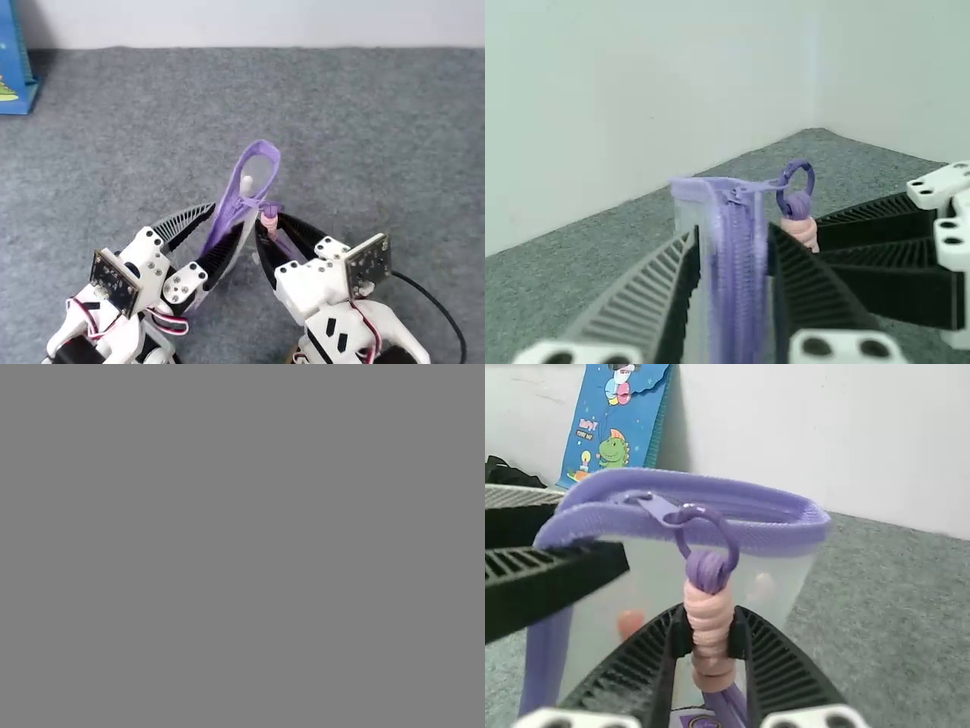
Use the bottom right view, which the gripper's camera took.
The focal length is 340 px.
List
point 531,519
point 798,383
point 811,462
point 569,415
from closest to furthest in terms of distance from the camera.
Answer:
point 531,519, point 798,383, point 811,462, point 569,415

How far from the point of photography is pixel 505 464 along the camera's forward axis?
0.96m

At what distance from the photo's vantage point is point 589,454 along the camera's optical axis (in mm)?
621

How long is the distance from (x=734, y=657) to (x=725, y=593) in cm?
2.2

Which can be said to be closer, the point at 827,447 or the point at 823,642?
the point at 823,642

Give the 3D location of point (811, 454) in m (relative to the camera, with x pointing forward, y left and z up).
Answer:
(0.519, -0.116, 0.140)

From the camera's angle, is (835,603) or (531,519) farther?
(835,603)

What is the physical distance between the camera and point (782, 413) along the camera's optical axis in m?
0.51

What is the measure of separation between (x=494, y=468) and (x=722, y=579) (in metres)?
1.01

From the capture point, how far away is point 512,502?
12.1cm

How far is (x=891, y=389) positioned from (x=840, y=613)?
0.28 meters

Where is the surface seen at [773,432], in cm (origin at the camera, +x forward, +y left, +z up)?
(53.4, -5.9, 17.8)

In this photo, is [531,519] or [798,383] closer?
[531,519]

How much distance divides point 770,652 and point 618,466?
561 mm

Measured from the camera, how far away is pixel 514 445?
957 millimetres

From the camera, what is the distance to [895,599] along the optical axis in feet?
1.25

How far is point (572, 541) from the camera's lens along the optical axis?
0.382 feet

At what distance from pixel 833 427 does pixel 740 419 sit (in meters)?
0.15

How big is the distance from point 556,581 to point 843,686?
27.0cm

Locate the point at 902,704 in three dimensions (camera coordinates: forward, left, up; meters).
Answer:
(0.285, -0.139, -0.131)

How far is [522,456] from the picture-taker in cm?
96.1

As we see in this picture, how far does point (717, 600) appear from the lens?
4.52 inches

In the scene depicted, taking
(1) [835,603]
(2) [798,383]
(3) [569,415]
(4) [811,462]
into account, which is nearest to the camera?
(1) [835,603]
